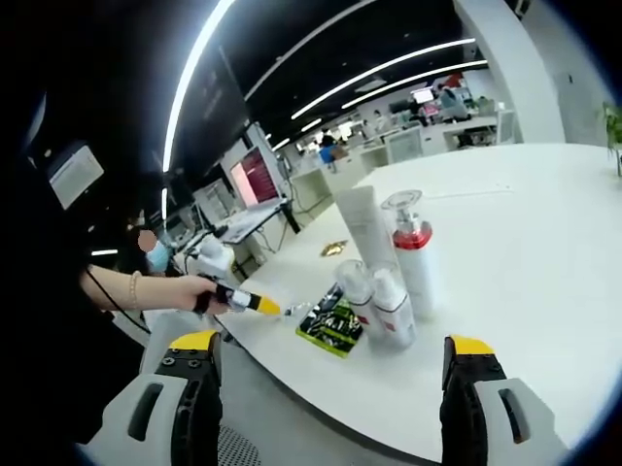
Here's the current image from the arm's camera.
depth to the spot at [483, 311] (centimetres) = 19.3
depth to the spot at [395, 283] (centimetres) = 18.1
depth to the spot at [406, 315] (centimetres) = 19.3
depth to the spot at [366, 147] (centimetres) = 268.6
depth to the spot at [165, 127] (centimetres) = 197.6
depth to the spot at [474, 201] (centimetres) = 40.5
